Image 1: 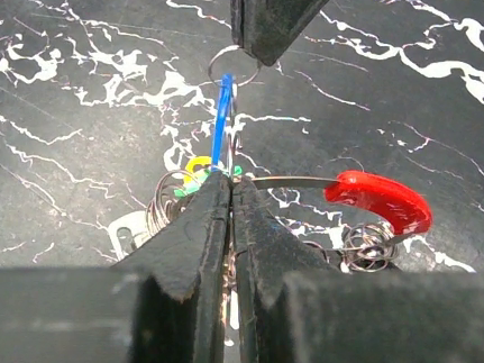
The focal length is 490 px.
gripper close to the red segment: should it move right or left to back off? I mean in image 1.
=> left
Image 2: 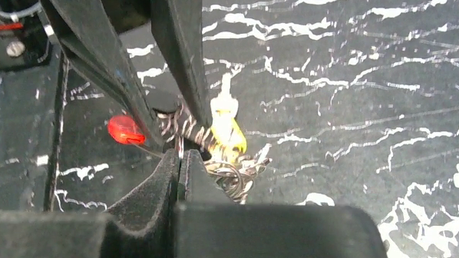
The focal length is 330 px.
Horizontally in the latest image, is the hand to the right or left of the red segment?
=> right
